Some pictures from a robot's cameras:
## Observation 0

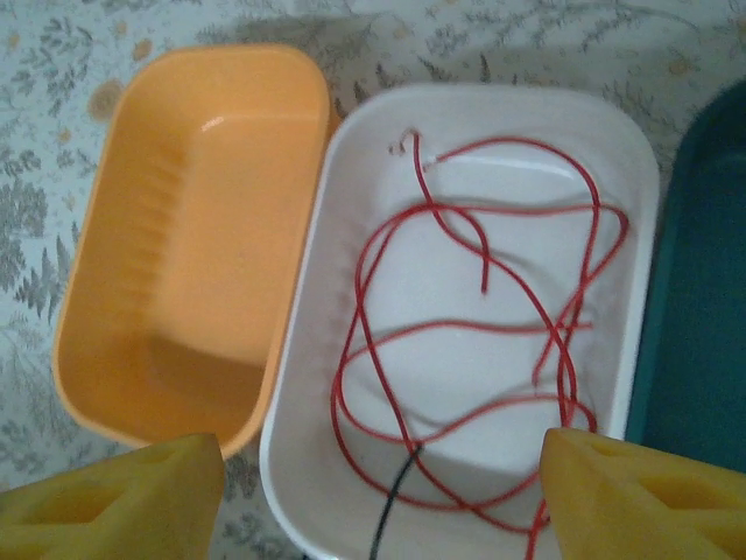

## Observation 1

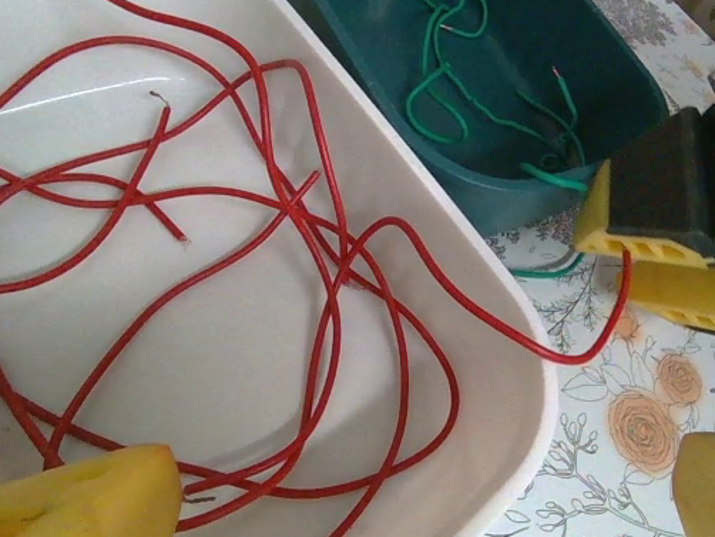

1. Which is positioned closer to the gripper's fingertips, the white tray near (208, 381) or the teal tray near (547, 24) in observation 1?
the white tray
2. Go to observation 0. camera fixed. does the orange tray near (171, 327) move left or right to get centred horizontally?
right
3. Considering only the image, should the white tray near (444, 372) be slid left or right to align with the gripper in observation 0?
left
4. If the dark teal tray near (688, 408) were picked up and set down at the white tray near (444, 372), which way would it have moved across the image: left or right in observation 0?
left
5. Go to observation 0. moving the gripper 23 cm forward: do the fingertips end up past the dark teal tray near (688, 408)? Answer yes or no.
yes
